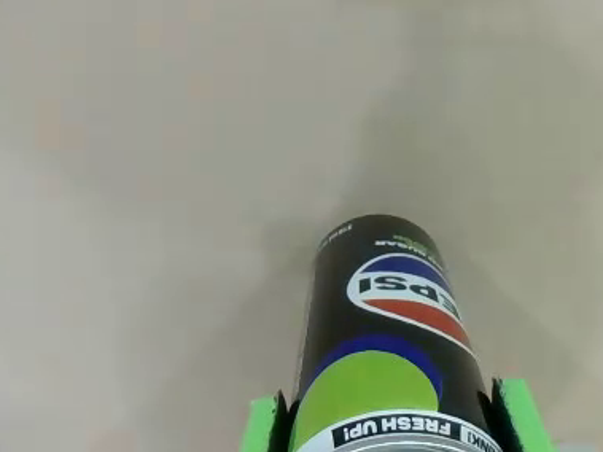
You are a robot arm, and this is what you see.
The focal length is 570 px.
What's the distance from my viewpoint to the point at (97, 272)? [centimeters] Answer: It's about 28.4 cm away.
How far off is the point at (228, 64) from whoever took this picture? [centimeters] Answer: Estimated at 25.2 cm.
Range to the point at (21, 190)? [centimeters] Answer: The point at (21, 190) sits about 28.1 cm away.
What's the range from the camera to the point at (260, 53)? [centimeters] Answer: The point at (260, 53) sits about 24.9 cm away.
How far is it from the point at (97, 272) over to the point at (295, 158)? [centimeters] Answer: I'd say 11.8 cm.
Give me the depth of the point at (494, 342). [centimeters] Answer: About 26.3 cm from the camera.
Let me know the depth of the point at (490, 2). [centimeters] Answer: The depth is 22.9 cm.
